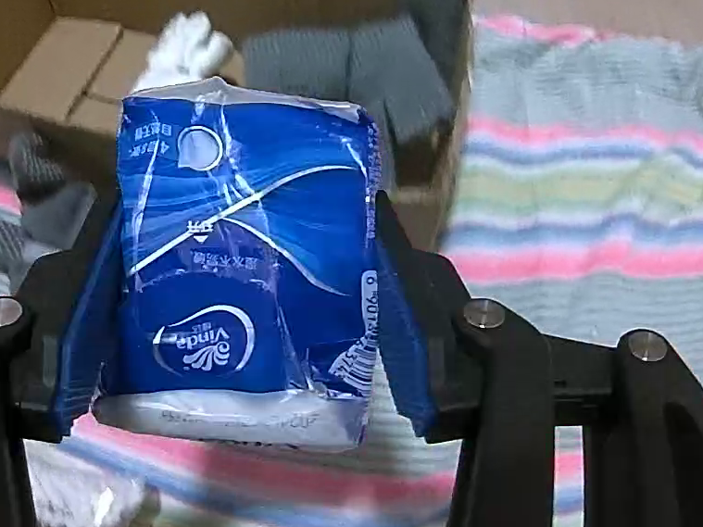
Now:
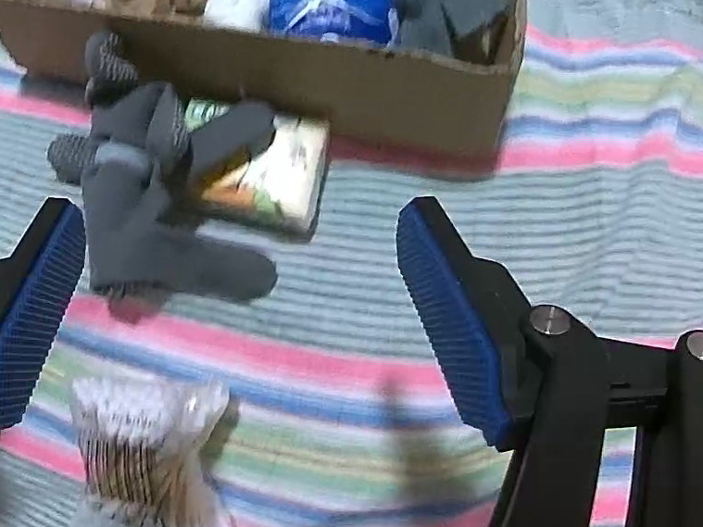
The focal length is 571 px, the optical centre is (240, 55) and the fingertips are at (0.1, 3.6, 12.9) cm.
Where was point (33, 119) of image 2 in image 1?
out of view
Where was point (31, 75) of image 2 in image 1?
out of view
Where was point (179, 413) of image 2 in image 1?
[96, 506]
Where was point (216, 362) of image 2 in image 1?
[141, 453]
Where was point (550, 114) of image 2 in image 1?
[496, 219]
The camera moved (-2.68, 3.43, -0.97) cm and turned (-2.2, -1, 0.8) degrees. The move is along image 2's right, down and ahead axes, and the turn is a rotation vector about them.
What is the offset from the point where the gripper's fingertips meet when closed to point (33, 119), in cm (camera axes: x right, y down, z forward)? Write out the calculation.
In image 1: out of view, so can't triangulate
Depth ≈ 29.2 cm
Right of the camera ≈ -11.1 cm
Down from the camera ≈ 3.4 cm
From the fingertips = (right, down, depth) - fingertips = (-11.1, 3.4, 29.2) - (0.1, 3.6, 12.9) = (-11.2, -0.2, 16.3) cm
Between the fingers? no
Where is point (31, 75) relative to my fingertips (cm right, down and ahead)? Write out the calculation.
In image 1: out of view, so can't triangulate
Depth ≈ 31.8 cm
Right of the camera ≈ -12.2 cm
Down from the camera ≈ 1.2 cm
From the fingertips = (right, down, depth) - fingertips = (-12.2, 1.2, 31.8) - (0.1, 3.6, 12.9) = (-12.3, -2.4, 18.9) cm
Between the fingers? no
